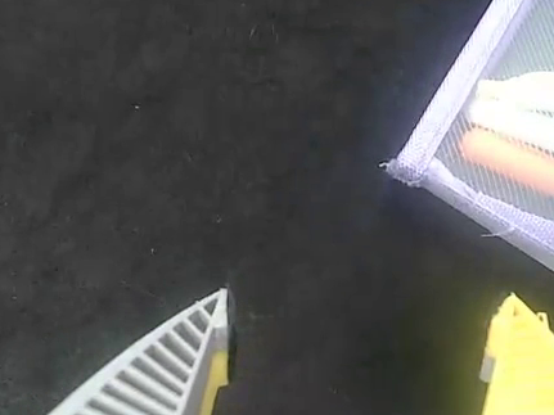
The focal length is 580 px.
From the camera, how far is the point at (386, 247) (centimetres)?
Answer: ~21.9 cm.
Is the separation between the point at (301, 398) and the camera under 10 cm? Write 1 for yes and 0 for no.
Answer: 0
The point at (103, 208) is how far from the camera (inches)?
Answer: ~8.9 in.
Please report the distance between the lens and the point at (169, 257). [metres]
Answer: ~0.222 m.
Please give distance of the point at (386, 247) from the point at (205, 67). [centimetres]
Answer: ~10.1 cm.
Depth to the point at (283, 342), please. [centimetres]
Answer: ~21.5 cm.
